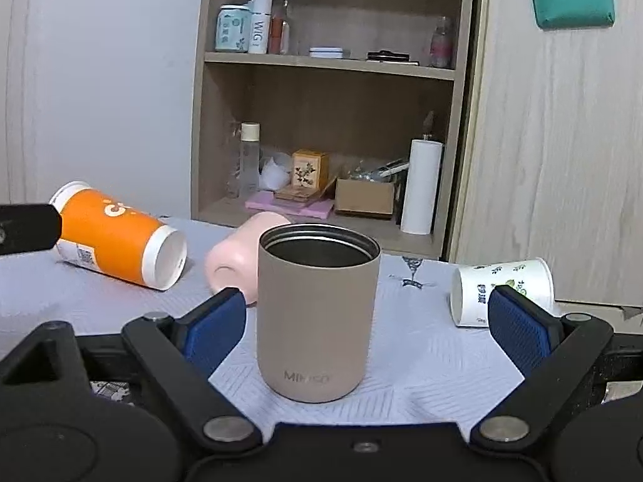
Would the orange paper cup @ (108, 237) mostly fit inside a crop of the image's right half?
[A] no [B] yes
A

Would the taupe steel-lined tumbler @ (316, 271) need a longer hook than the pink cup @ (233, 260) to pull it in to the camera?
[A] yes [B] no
B

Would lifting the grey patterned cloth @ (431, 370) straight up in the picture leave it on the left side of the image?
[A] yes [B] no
B

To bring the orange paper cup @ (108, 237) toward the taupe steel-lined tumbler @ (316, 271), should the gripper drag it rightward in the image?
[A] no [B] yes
B

